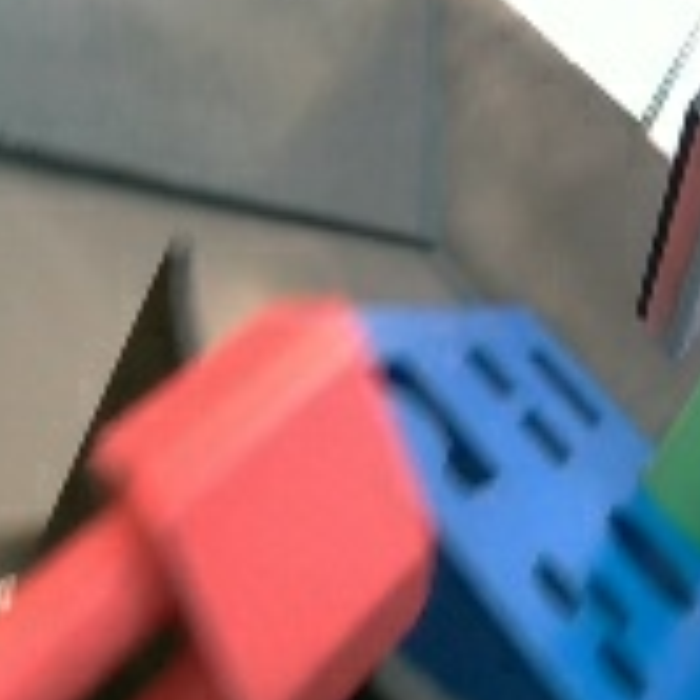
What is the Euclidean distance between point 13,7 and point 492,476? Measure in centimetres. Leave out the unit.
24.2
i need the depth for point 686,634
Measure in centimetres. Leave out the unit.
29.8
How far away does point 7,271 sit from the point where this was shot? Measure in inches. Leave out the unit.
11.8
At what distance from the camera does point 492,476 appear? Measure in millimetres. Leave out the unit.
296
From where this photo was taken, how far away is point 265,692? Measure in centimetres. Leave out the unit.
14.0
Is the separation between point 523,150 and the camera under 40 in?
yes
